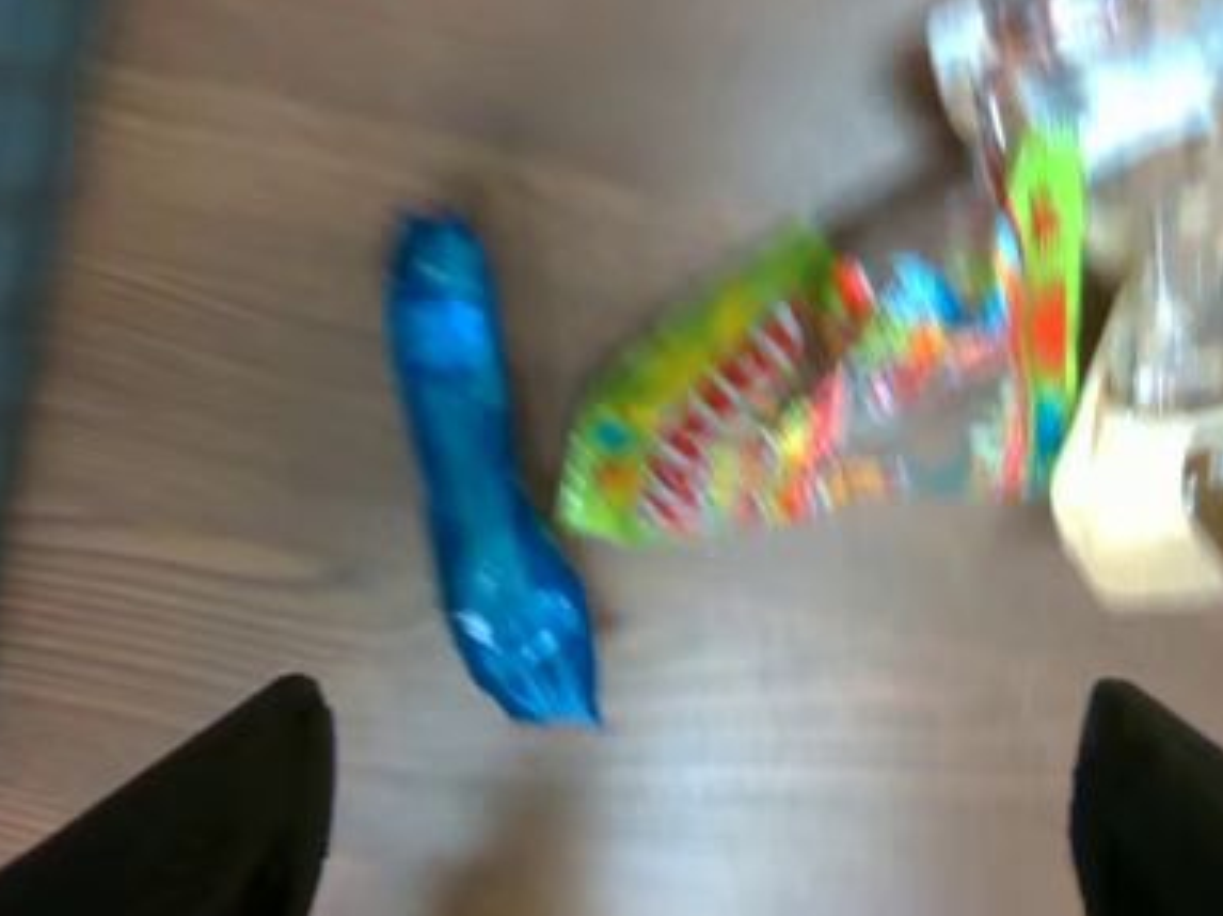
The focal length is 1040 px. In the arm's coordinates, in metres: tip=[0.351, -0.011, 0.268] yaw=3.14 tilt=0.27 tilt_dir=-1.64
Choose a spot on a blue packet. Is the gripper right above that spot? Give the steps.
Blue packet: pixel (513, 600)
Going straight down, the gripper lands at: (679, 326)
Gap right in the picture ≈ -0.055 m
Gap up in the picture ≈ -0.090 m
Picture right, in the arm's axes = (cos(yaw), sin(yaw)) = (cos(3.14), sin(3.14)) = (-1.000, 0.002)
Picture up, in the arm's axes = (-sin(yaw), cos(yaw)) = (-0.002, -1.000)
Move = gap right * picture right + gap up * picture up = -0.055 * (-1.000, 0.002) + (-0.090) * (-0.002, -1.000) = (0.055, 0.090) m
Goal = tip + move = (0.351, -0.011) + (0.055, 0.090) = (0.406, 0.079) m
Distance to move = sqrt(0.055^2 + 0.090^2) = 0.105 m
Lined up (within 0.02 m)? 0.105 >= 0.02, so no
